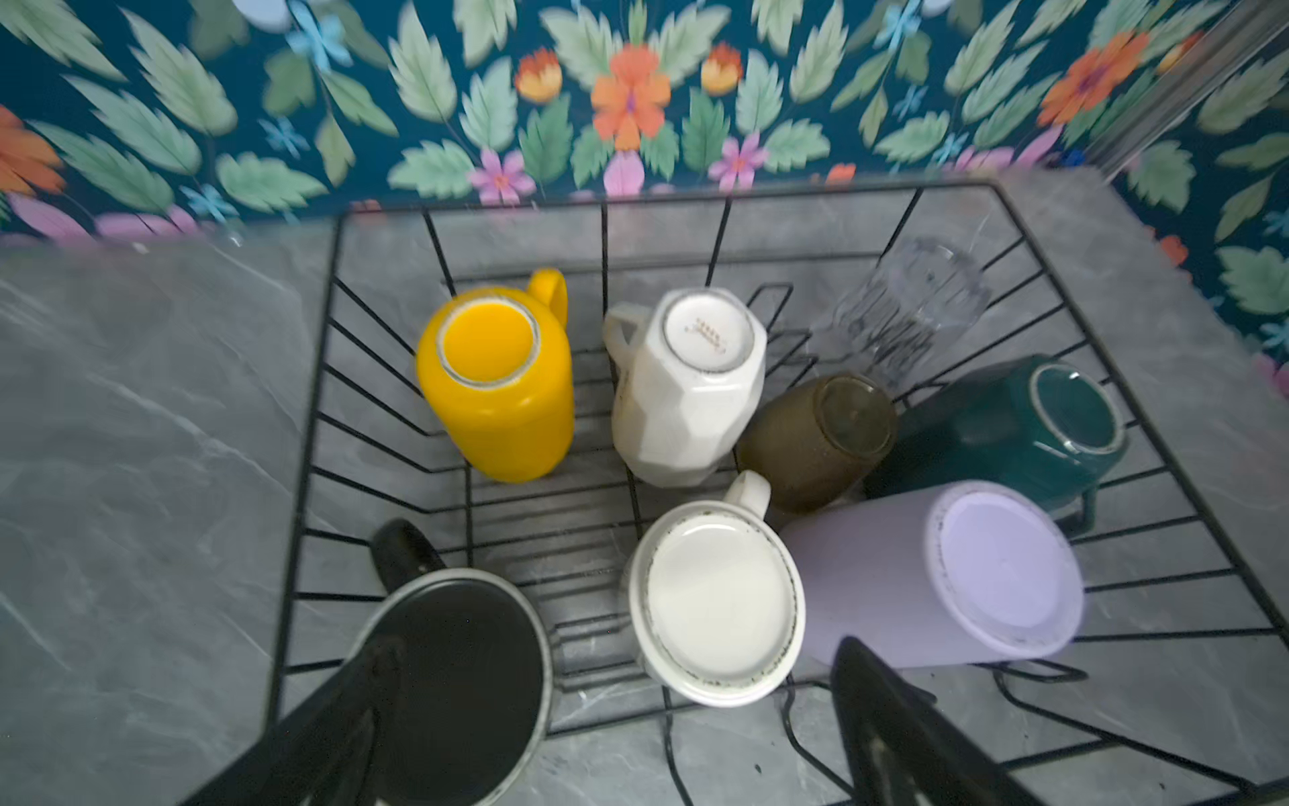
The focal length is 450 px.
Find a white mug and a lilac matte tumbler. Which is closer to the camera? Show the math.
White mug: at (713, 594), depth ≈ 20.4 cm
Lilac matte tumbler: at (942, 572), depth ≈ 16.6 cm
Comparison: 16.6 < 20.4
Closer to the camera: lilac matte tumbler
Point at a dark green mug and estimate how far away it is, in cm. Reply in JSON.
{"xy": [1022, 426], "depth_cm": 21.8}
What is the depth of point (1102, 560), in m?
0.34
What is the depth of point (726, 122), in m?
0.43
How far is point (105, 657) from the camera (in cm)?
26.7
